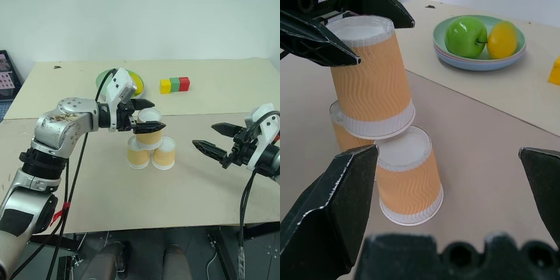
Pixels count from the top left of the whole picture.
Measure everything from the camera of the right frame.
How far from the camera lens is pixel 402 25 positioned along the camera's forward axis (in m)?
0.208

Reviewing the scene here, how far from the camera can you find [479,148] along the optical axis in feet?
1.032

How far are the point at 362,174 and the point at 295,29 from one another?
108 mm

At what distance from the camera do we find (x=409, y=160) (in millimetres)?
193

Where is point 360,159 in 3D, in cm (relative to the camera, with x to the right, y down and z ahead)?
(-2.1, 0.7, 8.1)

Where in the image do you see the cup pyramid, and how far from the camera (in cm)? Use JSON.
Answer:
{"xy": [384, 134], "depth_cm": 20.2}

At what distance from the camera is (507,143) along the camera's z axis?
0.318m

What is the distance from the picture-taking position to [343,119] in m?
0.214

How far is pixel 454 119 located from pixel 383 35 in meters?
0.217

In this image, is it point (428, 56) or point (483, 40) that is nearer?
point (483, 40)

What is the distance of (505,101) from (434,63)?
0.181m

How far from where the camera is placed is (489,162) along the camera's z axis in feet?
0.974

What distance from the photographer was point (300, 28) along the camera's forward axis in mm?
138

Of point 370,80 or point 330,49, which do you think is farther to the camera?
point 370,80

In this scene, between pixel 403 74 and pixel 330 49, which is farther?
pixel 403 74

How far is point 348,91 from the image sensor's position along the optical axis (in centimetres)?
18.3

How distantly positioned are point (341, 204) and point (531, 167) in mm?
73

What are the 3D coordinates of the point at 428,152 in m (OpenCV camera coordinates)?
(0.007, 0.010, 0.201)
